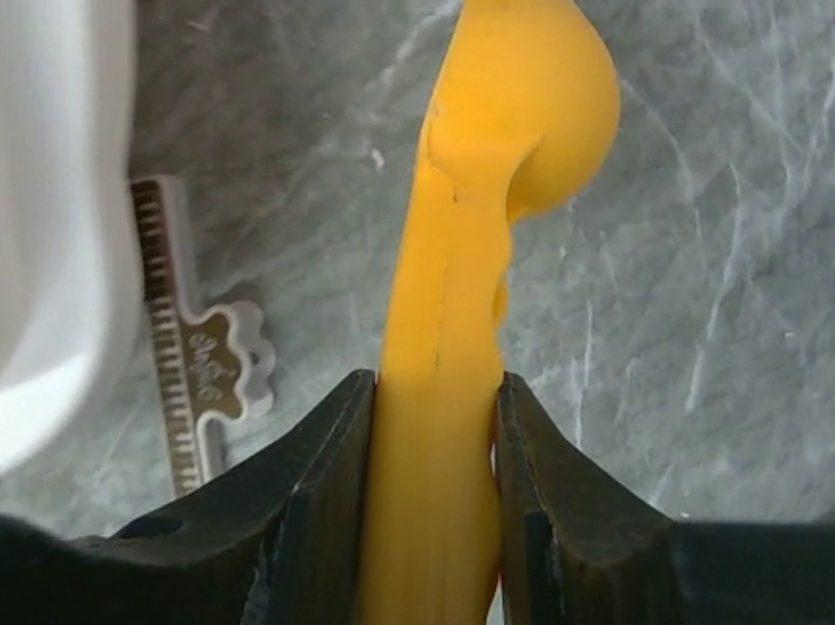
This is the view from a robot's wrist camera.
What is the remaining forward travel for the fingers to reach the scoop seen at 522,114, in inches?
2.2

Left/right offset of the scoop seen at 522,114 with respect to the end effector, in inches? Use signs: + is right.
+0.7

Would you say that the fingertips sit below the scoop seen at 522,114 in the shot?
yes

